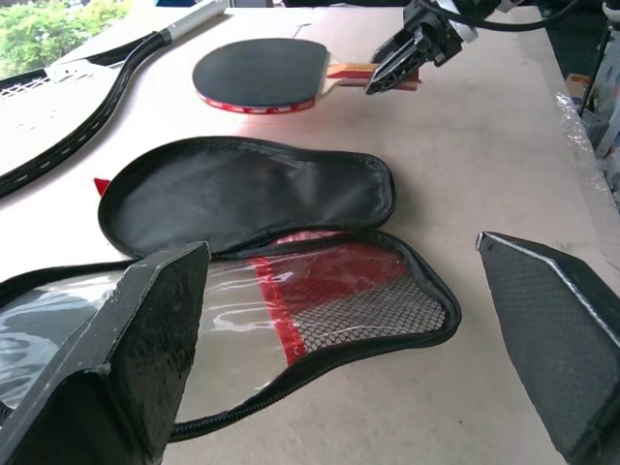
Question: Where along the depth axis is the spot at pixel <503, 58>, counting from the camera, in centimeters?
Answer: 49.8

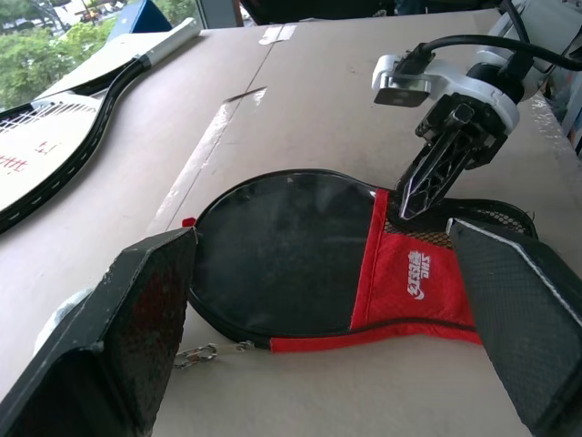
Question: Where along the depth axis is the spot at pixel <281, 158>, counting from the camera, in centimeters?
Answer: 39.0

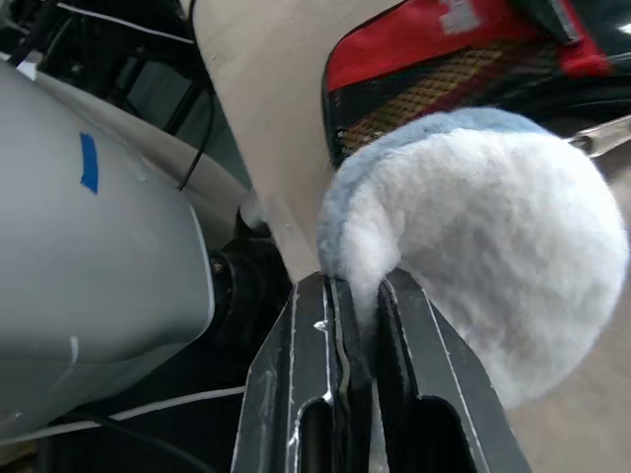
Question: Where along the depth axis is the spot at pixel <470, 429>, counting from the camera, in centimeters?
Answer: 5.6

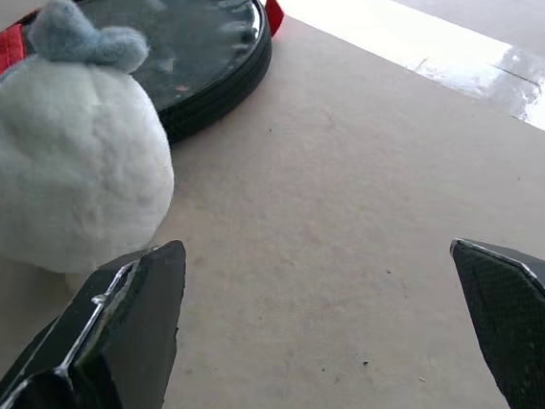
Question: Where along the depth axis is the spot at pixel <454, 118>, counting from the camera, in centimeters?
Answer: 19.4

